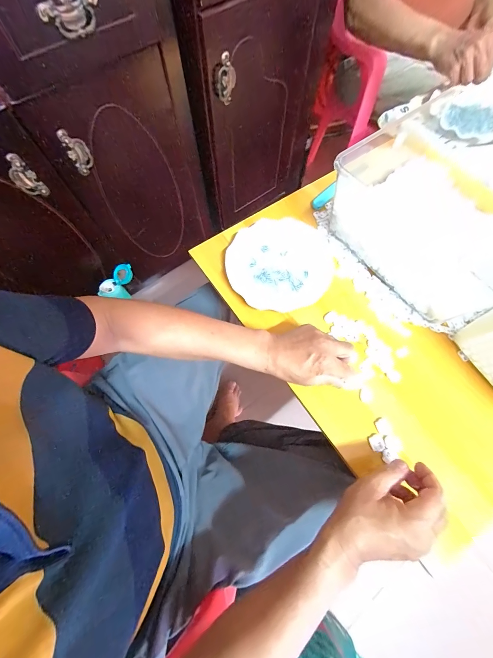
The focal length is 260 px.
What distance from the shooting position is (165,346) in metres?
0.362

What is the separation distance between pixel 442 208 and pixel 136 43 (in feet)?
2.137

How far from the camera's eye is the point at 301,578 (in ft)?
0.900

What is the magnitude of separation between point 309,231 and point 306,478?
1.409 ft

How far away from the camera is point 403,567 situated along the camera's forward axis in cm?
156.9

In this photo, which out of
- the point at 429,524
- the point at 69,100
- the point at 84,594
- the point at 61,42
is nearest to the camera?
the point at 84,594

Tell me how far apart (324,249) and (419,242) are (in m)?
0.221

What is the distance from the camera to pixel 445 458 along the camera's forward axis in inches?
14.29

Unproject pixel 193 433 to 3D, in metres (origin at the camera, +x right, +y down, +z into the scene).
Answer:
(-0.098, 0.194, 0.494)

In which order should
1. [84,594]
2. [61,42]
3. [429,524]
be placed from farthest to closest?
[61,42]
[429,524]
[84,594]

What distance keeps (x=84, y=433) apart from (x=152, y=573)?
0.556ft

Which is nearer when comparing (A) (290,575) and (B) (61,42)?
(A) (290,575)

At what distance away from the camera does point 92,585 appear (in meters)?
0.221

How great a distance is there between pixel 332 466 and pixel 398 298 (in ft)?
0.987

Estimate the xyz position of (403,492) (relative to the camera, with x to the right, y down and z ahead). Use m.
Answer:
(0.194, 0.203, 0.328)

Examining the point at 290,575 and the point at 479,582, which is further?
the point at 479,582

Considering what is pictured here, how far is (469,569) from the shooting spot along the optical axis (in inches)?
51.93

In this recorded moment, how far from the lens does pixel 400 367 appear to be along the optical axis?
1.381ft

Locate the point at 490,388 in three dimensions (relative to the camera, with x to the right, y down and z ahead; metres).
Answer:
(0.377, 0.092, 0.410)

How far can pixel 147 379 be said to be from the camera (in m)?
0.488

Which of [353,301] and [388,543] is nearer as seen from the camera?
[388,543]

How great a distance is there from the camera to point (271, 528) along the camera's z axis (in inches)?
15.16

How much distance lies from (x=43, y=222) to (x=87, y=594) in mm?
741
